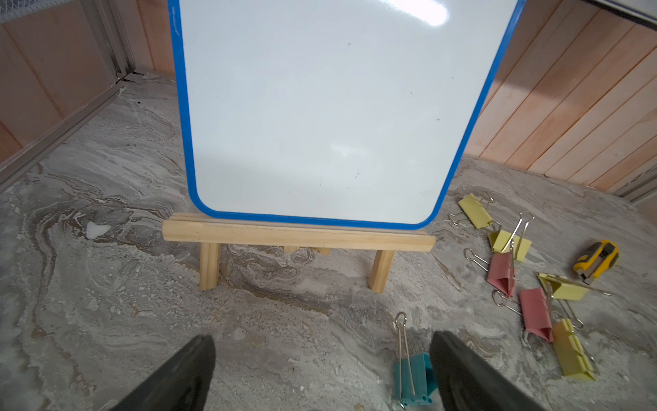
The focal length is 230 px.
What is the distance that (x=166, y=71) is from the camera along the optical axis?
43.3cm

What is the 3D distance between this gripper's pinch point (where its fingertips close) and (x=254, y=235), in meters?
0.102

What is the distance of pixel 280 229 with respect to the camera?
0.178 metres

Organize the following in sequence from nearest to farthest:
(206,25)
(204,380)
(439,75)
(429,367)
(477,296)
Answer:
(204,380), (206,25), (439,75), (429,367), (477,296)

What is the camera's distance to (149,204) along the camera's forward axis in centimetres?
25.8

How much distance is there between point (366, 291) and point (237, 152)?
19.0cm

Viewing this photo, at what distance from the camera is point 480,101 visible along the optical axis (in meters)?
0.167

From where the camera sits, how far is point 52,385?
16.2 cm

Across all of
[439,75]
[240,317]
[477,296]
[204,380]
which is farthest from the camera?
[477,296]

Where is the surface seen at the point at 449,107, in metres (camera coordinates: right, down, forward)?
(0.091, -0.069, 0.166)

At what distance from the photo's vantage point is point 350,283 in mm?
258

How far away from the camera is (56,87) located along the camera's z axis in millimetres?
336

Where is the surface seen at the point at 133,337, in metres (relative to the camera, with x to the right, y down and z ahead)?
(-0.155, 0.097, 0.188)

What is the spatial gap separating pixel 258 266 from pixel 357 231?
0.387 ft

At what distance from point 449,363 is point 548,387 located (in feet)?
0.959

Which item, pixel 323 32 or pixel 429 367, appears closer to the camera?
pixel 323 32

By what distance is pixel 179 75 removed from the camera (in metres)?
0.137

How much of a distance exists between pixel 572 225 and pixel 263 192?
0.573 m

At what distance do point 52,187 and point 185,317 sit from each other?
8.09 inches

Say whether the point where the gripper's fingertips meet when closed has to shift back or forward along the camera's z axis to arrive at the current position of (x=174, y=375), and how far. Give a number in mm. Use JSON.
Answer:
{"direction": "back", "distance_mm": 19}

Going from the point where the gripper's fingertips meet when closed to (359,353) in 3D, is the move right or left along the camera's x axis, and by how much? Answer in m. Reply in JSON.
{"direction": "right", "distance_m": 0.034}

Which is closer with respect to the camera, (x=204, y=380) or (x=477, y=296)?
(x=204, y=380)

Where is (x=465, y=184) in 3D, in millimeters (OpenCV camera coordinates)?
(262, -43, 422)

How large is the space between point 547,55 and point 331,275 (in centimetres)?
50.8

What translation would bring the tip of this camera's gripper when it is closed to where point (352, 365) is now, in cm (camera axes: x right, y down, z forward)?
(2.8, 8.4, 11.7)

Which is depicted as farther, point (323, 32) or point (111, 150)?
point (111, 150)

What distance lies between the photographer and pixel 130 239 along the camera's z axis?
23.2cm
